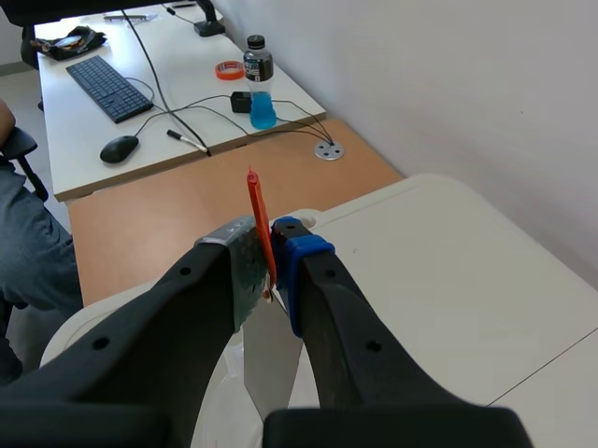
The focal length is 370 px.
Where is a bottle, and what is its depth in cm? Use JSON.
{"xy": [258, 63], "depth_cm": 82.1}
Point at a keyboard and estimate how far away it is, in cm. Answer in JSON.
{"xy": [105, 84], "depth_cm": 107.6}
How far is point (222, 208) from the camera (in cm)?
78.0
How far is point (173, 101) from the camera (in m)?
1.039
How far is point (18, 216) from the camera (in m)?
0.934
